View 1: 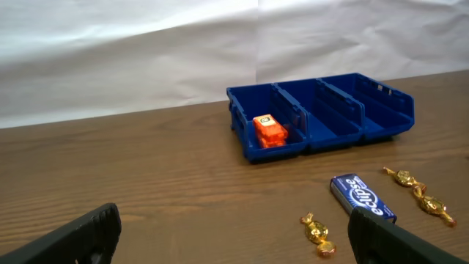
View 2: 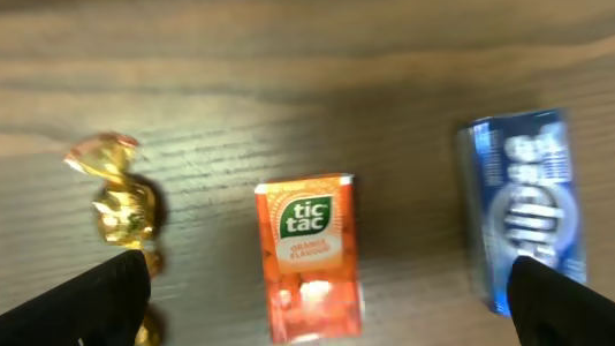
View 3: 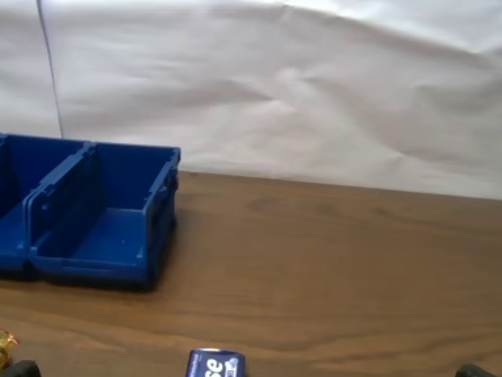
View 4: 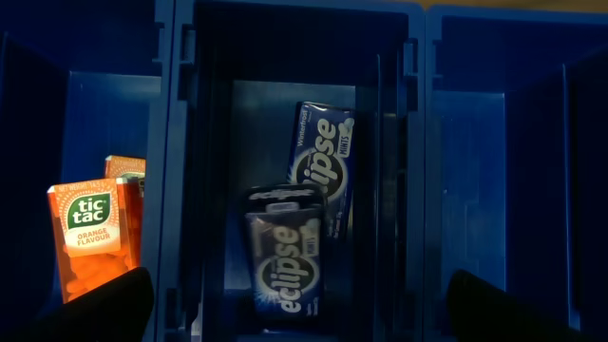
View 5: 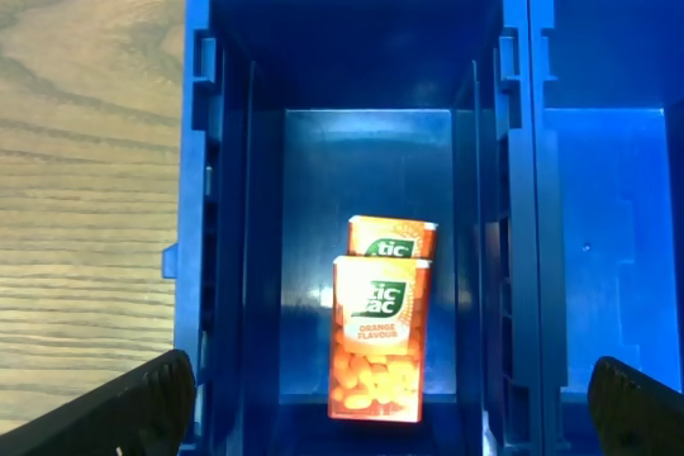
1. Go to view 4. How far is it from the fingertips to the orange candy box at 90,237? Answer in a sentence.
The gap from the gripper tips to the orange candy box at 90,237 is around 4.3 inches.
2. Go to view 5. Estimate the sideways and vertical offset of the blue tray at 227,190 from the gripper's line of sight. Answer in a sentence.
You point straight at the blue tray at 227,190 after moving 2.1 inches left and 1.1 inches up.
